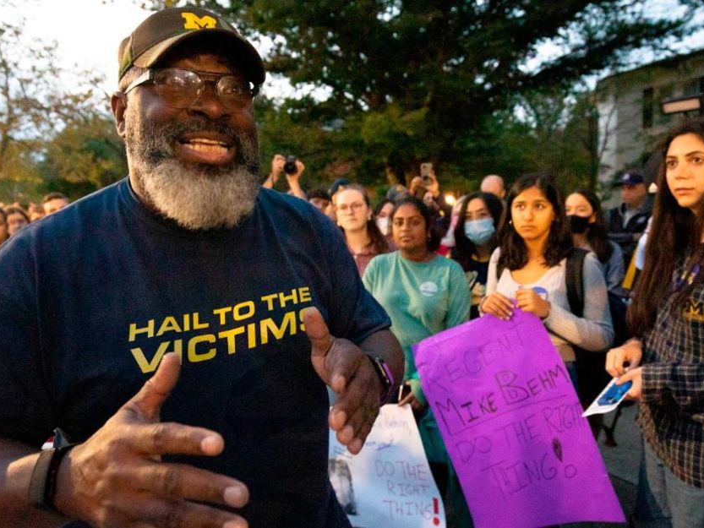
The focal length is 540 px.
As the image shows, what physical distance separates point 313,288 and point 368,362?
12.8 inches

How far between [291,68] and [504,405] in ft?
52.1

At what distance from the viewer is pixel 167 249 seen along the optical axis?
1.43 meters

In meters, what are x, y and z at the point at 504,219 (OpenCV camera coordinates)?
(0.98, -0.29, 3.48)

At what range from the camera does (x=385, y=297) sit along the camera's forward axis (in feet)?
11.4

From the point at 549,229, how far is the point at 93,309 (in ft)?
8.80

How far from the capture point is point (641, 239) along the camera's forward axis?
13.5 ft

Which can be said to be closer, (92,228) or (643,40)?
(92,228)

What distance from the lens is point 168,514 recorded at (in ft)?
2.73

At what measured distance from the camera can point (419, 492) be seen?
2.80 meters

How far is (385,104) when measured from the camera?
705 inches

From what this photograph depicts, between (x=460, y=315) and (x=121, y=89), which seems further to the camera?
(x=460, y=315)

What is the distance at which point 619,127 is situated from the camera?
83.5 ft

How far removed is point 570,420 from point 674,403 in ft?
2.75

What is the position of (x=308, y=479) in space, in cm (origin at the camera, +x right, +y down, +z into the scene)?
(-12, 61, 154)

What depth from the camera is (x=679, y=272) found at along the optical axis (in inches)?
86.1

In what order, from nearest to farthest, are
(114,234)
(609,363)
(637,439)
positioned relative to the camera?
(114,234) < (609,363) < (637,439)

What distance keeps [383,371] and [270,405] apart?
0.32 meters

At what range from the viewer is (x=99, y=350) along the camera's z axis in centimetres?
128

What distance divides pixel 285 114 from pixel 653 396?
53.3ft

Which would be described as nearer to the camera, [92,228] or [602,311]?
[92,228]

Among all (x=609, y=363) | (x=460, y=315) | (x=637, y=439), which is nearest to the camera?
(x=609, y=363)

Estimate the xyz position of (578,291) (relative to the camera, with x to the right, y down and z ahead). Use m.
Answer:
(1.27, 0.16, 3.03)
